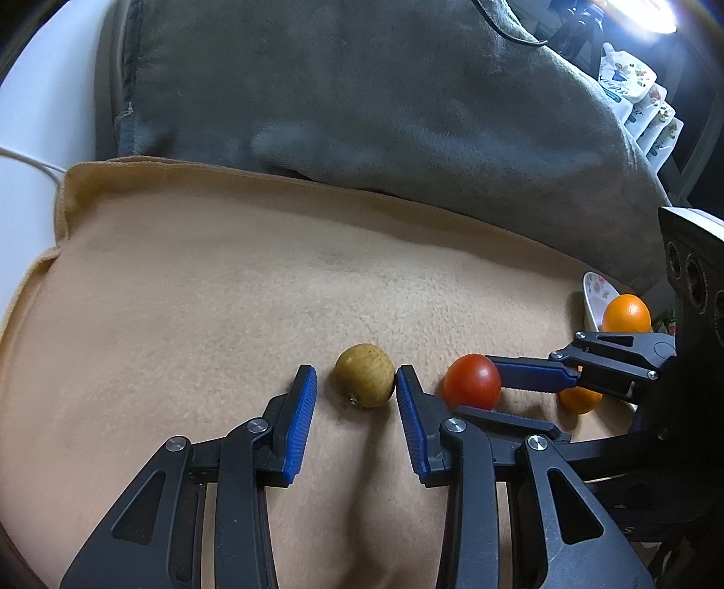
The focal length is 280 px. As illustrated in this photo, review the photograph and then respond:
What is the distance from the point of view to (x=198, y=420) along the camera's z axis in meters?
0.094

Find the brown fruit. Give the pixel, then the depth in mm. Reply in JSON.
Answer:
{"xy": [364, 381], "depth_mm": 111}

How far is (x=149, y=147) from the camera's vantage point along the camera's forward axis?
13.5 cm

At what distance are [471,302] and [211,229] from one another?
6.94 inches

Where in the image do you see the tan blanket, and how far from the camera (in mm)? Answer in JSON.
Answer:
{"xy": [181, 281], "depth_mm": 127}

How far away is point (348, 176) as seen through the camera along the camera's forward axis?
6.98 inches

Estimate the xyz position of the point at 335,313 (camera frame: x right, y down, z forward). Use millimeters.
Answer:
(-11, 6, 145)

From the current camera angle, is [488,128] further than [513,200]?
No

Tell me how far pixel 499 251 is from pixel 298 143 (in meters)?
0.186

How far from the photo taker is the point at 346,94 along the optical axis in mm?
135

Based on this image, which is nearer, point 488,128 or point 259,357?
point 259,357

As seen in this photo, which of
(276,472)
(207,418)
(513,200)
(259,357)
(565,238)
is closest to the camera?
(276,472)

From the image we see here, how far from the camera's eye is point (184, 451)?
60mm

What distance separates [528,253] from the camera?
0.749 ft

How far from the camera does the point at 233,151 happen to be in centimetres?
16.1

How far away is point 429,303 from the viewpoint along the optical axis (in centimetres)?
16.7

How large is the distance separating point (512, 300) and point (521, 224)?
73 mm

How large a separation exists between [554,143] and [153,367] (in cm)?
29.3

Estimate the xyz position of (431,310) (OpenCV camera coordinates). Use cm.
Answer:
(4.6, 0.6, 16.5)
